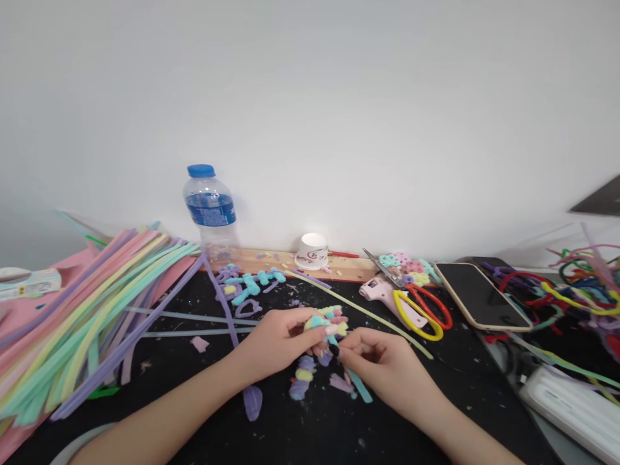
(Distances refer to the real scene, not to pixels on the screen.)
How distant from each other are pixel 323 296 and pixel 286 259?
0.416 feet

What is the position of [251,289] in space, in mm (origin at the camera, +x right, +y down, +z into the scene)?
(-93, 123, 331)

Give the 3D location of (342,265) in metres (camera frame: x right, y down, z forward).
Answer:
(0.068, 0.091, 0.418)

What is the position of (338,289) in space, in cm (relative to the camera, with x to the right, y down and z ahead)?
(5.1, 13.4, 35.9)

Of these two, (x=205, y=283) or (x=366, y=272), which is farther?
(x=366, y=272)

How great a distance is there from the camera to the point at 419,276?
0.377 m

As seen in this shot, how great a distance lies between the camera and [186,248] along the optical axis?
0.401 m

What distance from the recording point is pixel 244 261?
410 mm

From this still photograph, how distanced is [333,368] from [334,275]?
18.5cm

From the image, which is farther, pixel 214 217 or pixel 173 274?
pixel 173 274

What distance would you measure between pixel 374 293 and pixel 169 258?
36.0 cm

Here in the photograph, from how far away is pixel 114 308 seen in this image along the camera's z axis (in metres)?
0.268

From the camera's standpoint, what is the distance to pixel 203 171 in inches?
10.87

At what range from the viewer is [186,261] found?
0.392m

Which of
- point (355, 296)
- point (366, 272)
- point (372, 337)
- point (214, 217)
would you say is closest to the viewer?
point (372, 337)

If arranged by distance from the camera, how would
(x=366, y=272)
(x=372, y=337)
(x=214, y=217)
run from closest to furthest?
(x=372, y=337)
(x=214, y=217)
(x=366, y=272)

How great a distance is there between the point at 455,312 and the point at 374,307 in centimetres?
14.2

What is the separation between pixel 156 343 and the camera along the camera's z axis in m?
0.265

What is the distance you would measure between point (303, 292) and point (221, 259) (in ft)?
0.607

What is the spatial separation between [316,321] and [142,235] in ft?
1.183

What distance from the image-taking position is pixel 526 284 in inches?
13.60

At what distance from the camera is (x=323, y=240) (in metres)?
0.381
